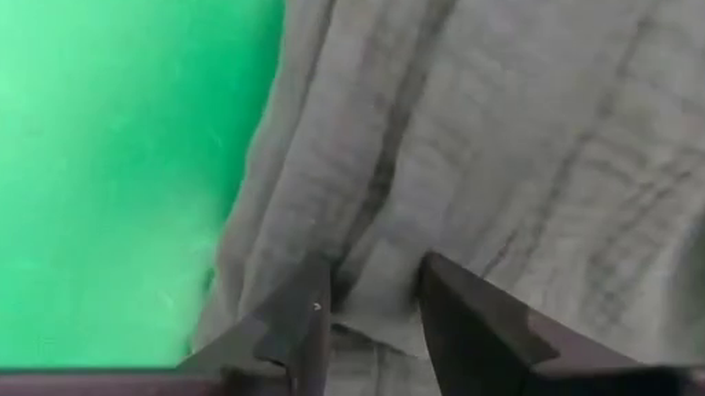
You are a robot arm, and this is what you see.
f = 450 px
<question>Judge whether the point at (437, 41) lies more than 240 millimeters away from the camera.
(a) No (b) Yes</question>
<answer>a</answer>
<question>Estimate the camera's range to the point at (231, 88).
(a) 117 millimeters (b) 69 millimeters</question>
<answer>a</answer>
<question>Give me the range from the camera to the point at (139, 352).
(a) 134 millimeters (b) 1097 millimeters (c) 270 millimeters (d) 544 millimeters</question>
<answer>a</answer>
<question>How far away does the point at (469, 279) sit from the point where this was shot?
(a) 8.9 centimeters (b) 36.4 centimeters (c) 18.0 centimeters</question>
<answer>a</answer>
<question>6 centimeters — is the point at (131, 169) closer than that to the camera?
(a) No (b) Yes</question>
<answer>a</answer>
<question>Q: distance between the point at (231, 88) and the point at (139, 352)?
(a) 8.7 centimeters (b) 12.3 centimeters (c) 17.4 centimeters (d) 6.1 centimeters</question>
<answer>a</answer>
